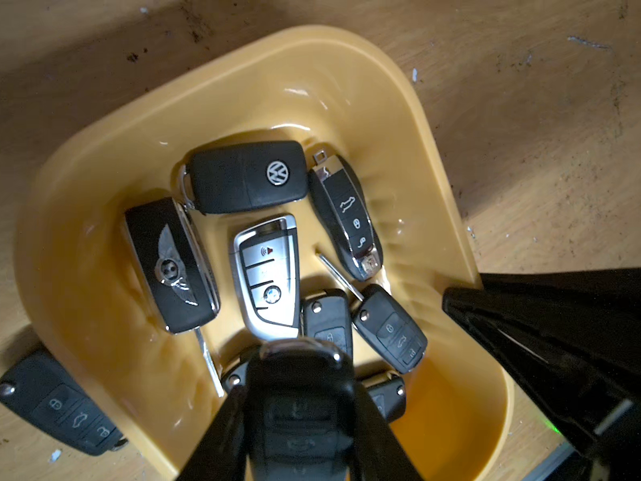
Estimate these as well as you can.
the black car key located at (244, 177) L-R distance from jaws	Left by 2.6 cm.
Gripper-view vertical move to the black car key located at (244, 177)	Up.
the black car key located at (244, 177) forward offset from fingertips along the approach axis	8.1 cm.
